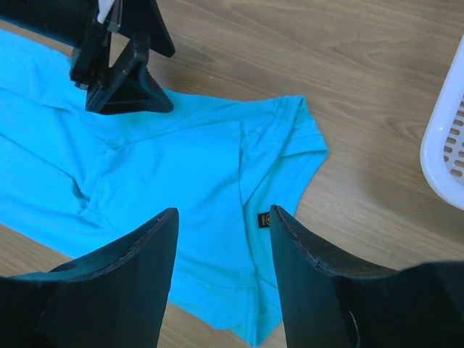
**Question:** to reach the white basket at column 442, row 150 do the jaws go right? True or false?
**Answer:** true

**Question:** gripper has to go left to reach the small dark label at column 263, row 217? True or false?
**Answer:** false

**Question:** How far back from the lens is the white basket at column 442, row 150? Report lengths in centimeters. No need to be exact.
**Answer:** 19

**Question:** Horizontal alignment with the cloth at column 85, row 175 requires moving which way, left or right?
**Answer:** left

